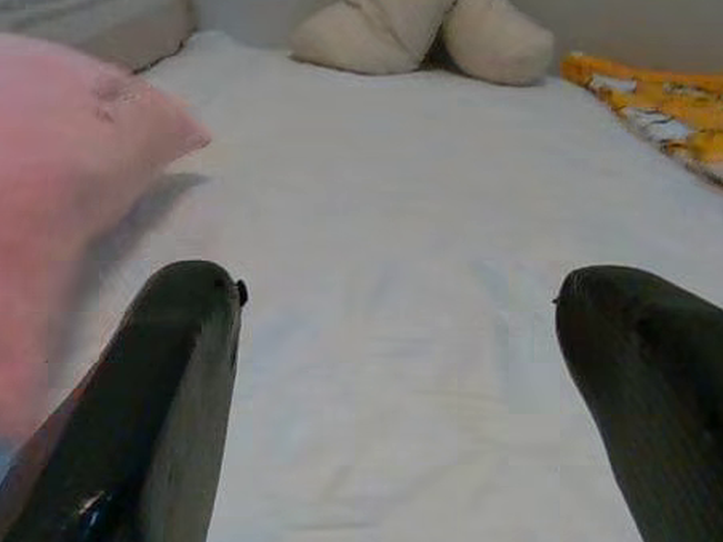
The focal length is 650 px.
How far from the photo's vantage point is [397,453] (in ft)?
1.166

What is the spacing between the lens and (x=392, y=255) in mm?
548

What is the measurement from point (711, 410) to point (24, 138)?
380 millimetres

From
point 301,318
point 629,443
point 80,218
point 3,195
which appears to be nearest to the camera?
point 629,443

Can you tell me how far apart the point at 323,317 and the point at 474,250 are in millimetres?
181

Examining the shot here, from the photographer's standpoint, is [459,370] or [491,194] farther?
[491,194]

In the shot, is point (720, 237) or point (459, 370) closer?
point (459, 370)

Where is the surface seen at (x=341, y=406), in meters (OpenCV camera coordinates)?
(-0.011, 0.078, 0.379)

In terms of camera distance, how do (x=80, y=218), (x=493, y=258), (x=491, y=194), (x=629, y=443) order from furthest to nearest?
(x=491, y=194), (x=493, y=258), (x=80, y=218), (x=629, y=443)

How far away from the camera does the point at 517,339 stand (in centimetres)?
46.0

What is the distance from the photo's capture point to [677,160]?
2.823ft

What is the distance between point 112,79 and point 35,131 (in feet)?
0.415

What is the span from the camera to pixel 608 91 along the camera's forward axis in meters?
1.127

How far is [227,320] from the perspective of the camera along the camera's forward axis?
0.094m

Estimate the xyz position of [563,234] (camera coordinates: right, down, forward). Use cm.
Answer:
(19.3, -3.5, 62.2)

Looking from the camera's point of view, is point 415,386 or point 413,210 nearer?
point 415,386

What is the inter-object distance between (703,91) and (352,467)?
1175mm

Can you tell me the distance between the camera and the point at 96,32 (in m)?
0.839

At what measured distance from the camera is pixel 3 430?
0.279m

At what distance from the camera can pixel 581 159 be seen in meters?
0.826

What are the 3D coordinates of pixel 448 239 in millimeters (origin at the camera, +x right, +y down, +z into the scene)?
(79, -29, 588)

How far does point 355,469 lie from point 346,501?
20 mm

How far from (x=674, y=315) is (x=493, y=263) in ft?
1.585
